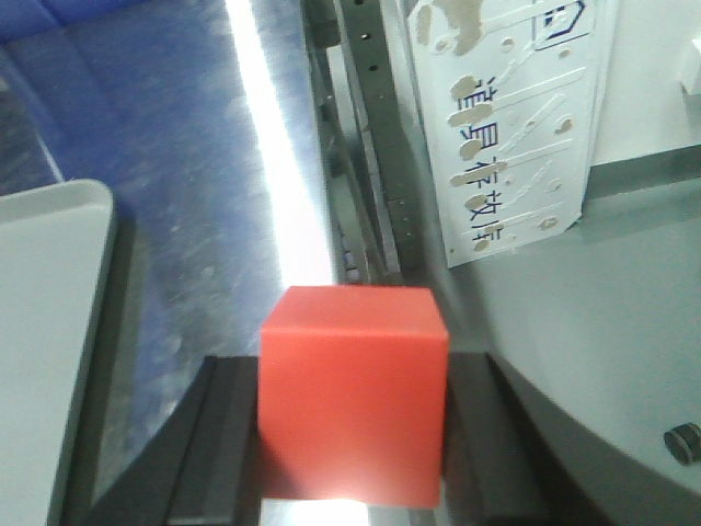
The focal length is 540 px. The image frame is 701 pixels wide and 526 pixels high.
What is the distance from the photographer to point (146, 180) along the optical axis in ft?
1.20

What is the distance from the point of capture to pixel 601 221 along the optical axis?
1.24 meters

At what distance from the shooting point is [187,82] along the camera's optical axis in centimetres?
42.4

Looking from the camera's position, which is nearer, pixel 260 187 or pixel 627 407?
pixel 260 187

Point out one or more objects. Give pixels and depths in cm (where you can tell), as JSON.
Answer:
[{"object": "red block", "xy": [354, 393], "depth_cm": 9.6}, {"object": "white sign", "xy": [508, 121], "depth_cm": 96.4}, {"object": "perforated steel post", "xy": [378, 143]}]

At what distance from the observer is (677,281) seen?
3.740 feet

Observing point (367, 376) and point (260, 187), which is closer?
point (367, 376)

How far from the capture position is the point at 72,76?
1.521 feet

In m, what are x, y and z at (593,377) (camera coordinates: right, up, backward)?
(0.462, -0.252, -1.037)

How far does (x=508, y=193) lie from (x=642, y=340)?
1.272 ft

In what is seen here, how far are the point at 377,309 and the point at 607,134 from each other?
1166mm

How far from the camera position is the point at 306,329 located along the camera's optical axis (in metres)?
0.09

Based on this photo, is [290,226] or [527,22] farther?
[527,22]

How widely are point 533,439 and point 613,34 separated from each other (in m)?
0.99

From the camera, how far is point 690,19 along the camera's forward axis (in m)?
0.95

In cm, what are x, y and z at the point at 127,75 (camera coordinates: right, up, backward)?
(-18.1, 13.9, -44.5)

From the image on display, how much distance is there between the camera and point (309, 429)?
97mm

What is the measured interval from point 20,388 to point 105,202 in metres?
0.12
